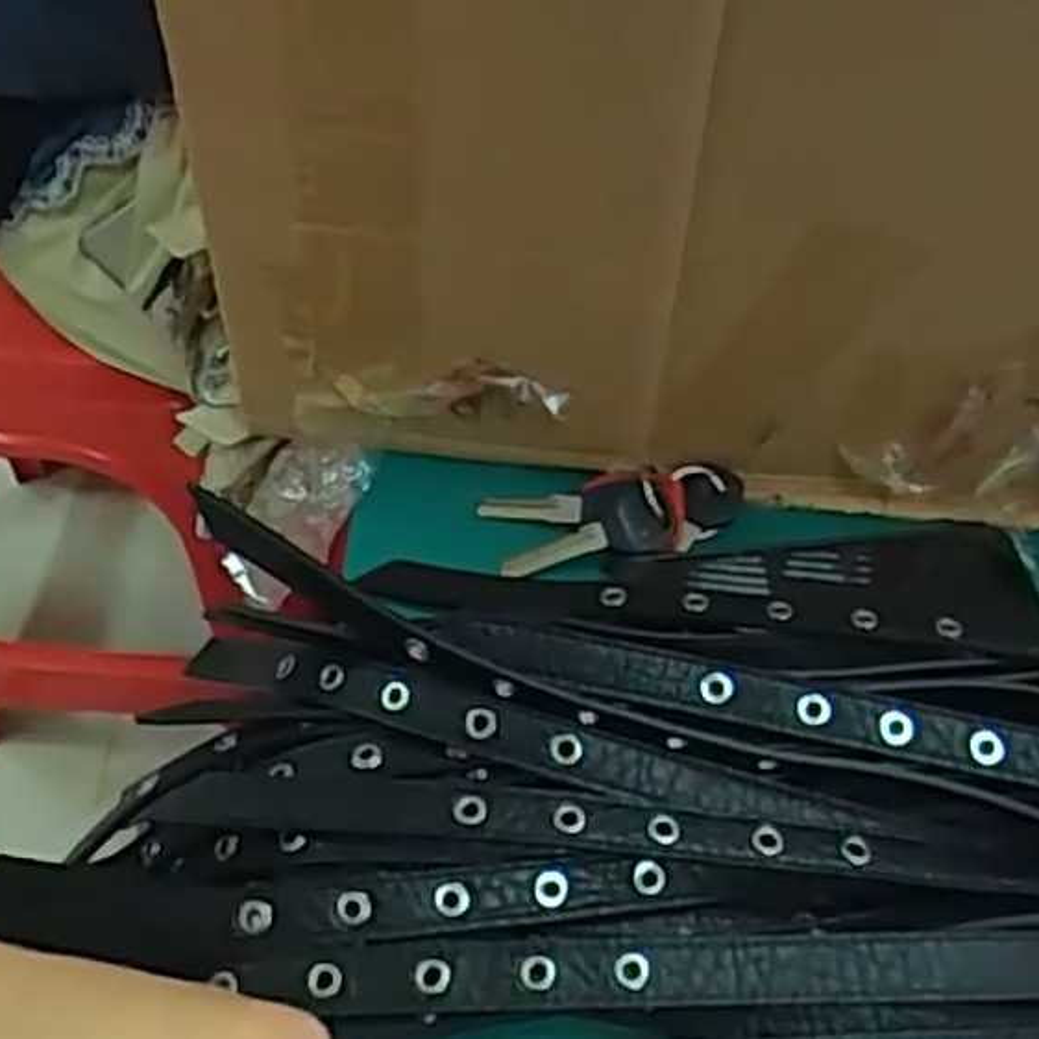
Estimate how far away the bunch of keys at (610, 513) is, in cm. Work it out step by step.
Opposite edges: (478, 516), (738, 476)
Real size ≈ 10.4 cm
Size in the image = sqrt((738 - 478)^2 + (516 - 476)^2) = 263 px
Focal length ≈ 1180 px
Distance from the camera = focal length * real size / size in the image = 1180 * 10.4 / 263 = 46.7 cm
